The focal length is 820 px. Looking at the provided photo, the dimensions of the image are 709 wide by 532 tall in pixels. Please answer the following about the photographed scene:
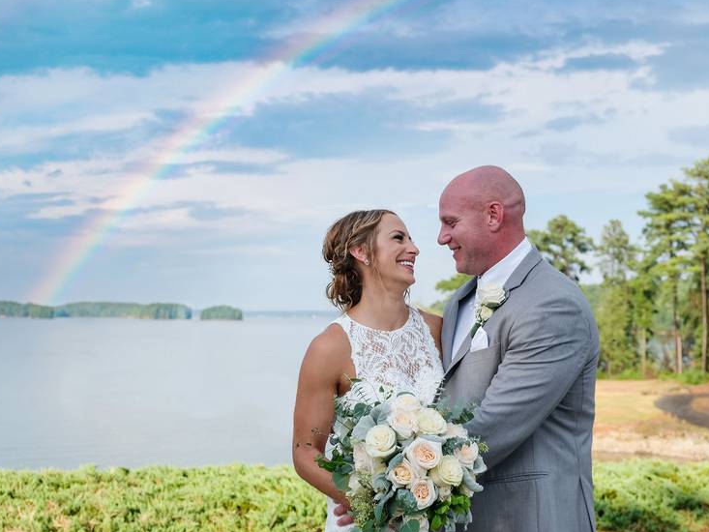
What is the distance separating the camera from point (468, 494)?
2.79m

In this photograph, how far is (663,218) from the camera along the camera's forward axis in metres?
39.5

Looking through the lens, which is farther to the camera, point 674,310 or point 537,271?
point 674,310

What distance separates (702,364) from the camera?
3783 cm

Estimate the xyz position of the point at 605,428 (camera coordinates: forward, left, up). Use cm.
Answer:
(2767, -855, -554)

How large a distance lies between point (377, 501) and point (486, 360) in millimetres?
857

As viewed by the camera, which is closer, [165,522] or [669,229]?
[165,522]

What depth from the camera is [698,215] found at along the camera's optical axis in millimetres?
39233

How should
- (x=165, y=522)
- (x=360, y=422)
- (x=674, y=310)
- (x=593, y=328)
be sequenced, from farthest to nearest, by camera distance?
(x=674, y=310) → (x=165, y=522) → (x=593, y=328) → (x=360, y=422)

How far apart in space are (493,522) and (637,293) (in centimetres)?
4172

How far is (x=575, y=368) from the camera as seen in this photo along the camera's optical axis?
10.6 ft

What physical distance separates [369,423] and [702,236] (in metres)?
39.5

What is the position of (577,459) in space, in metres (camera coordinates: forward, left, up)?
(3.37, -0.92, -0.80)

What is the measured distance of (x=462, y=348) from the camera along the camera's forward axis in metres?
3.49

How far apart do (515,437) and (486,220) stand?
0.97 metres

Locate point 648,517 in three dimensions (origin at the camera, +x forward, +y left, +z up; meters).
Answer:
(7.87, -2.85, -2.43)

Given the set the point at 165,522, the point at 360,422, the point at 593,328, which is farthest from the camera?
the point at 165,522

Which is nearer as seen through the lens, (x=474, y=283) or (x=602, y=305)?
(x=474, y=283)

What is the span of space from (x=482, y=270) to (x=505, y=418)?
828 mm

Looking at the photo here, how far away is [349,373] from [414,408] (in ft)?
3.09

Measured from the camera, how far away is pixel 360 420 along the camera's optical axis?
2.87 meters

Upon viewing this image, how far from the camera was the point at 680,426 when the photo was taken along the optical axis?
89.5 feet

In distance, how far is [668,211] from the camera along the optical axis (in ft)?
134
